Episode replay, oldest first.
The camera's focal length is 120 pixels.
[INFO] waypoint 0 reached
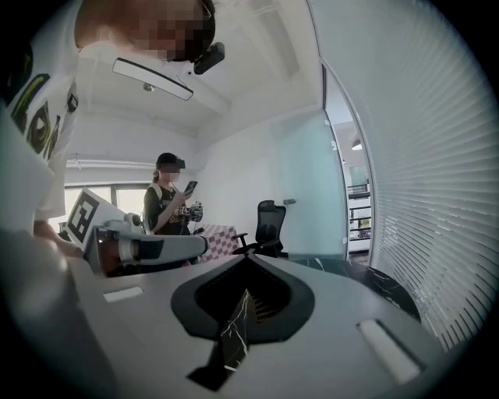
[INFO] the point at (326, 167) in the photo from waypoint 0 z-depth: 1.5 m
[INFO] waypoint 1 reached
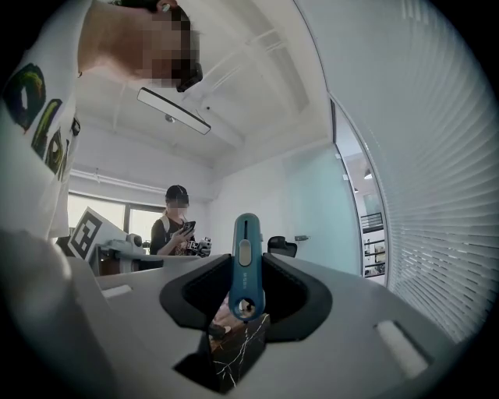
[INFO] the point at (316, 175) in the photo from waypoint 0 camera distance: 1.6 m
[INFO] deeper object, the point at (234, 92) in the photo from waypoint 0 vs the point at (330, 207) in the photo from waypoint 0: the point at (234, 92) in the photo from waypoint 0
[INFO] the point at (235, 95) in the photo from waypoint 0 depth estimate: 2.2 m
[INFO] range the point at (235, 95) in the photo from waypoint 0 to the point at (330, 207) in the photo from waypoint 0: 2.9 m
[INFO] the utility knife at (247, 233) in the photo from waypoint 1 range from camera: 0.1 m
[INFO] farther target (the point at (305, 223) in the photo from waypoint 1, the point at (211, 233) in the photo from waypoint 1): the point at (211, 233) in the photo from waypoint 1
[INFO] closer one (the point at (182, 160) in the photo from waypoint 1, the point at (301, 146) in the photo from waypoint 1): the point at (301, 146) in the photo from waypoint 1
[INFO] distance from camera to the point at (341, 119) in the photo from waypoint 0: 1.4 m
